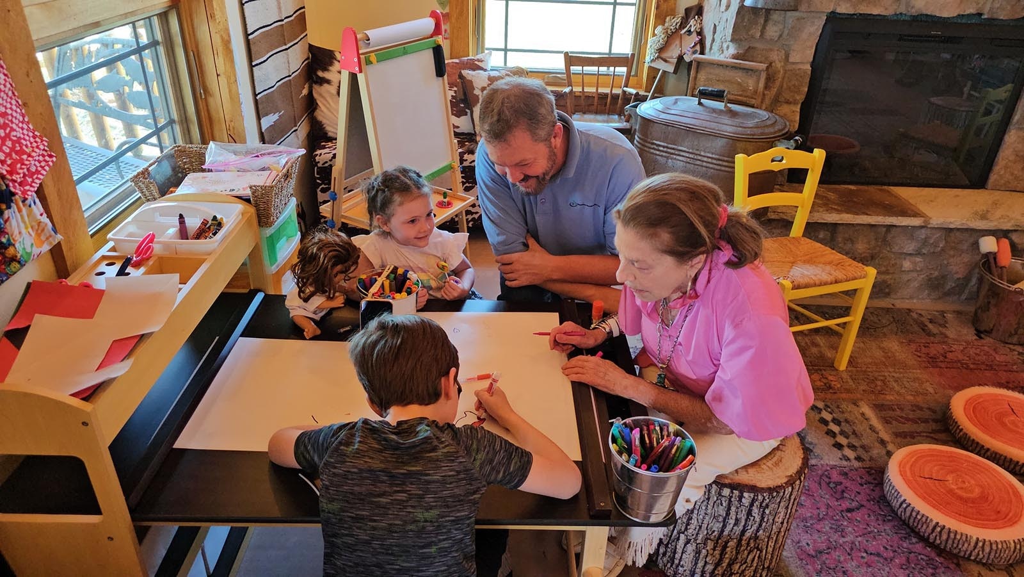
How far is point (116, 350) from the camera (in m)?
1.18
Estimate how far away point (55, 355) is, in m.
1.14
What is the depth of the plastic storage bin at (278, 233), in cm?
201.8
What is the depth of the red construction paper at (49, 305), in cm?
125.6
